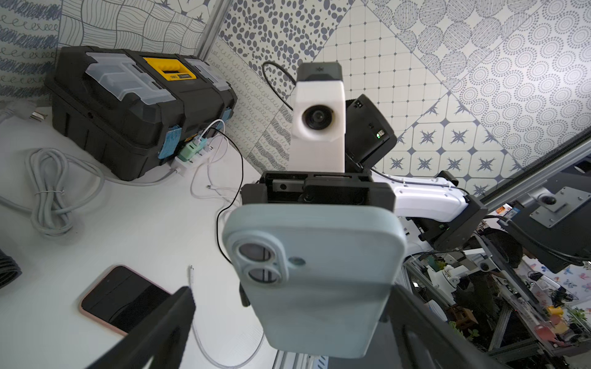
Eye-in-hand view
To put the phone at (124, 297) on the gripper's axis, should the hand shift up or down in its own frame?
Down.
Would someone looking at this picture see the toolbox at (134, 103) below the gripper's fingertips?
No.
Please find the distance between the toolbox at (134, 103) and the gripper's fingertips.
17.4 in.
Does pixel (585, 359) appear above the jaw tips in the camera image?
No.
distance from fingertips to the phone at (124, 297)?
14.8 in.
